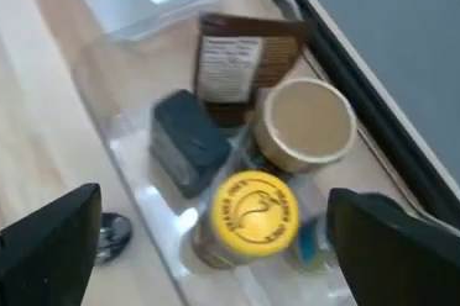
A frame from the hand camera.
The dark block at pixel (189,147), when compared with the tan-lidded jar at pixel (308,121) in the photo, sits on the left.
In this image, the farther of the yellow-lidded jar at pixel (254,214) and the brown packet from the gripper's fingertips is the brown packet.
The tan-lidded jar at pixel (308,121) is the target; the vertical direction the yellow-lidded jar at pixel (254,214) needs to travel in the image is up.
